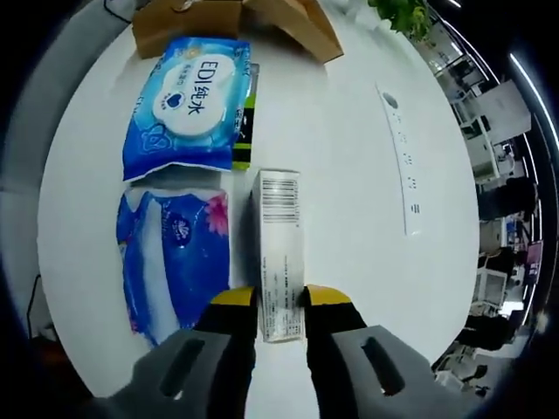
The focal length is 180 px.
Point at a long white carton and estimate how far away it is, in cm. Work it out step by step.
Position in the image: (278, 253)
Edges: (259, 256), (303, 254)
Size in the image = √((303 - 259)² + (256 - 254)²) = 44 px
Physical size ≈ 2.7 cm
Depth = focal length · physical size / size in the image = 180 · 2.7 / 44 = 11.0 cm
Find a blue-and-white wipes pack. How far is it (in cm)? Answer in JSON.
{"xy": [189, 105], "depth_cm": 13.0}
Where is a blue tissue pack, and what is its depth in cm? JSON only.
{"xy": [175, 261], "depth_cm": 9.5}
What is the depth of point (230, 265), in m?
0.157
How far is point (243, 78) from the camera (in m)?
0.145
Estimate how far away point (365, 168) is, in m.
0.216
